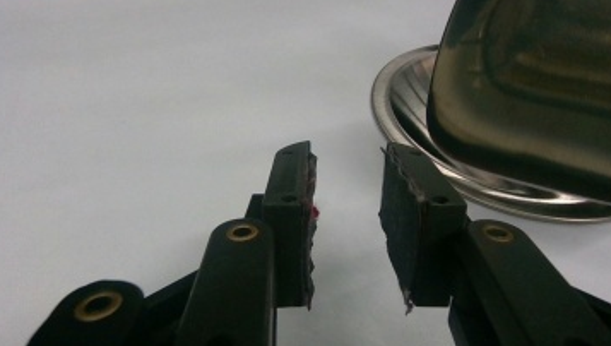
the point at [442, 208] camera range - 0.068 m
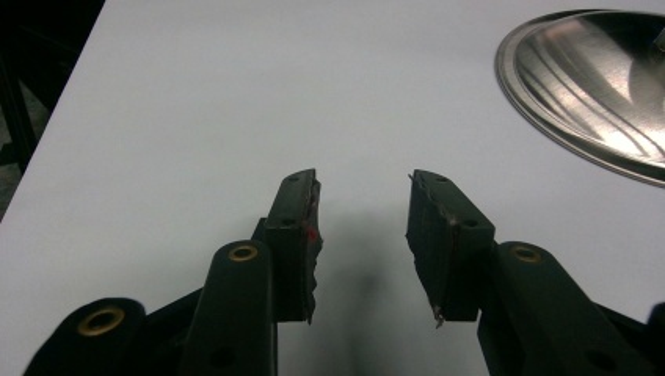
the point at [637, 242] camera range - 0.121 m
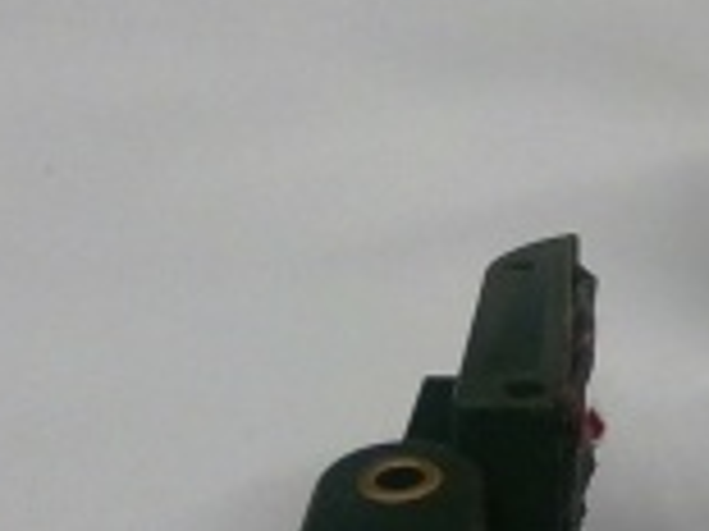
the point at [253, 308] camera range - 0.171 m
